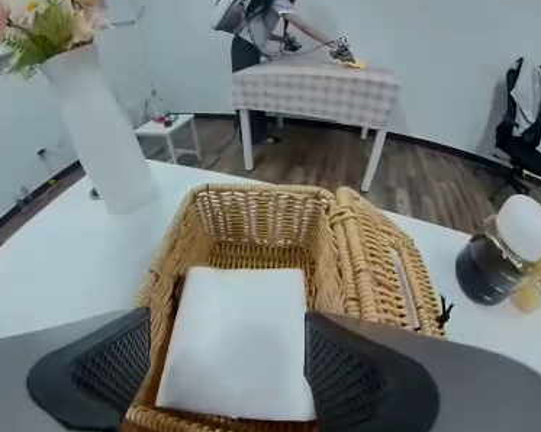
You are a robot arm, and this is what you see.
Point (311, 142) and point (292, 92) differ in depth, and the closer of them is point (292, 92).
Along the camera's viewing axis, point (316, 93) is 114 cm out.
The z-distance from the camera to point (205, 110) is 250 cm.
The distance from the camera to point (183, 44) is 196 cm.
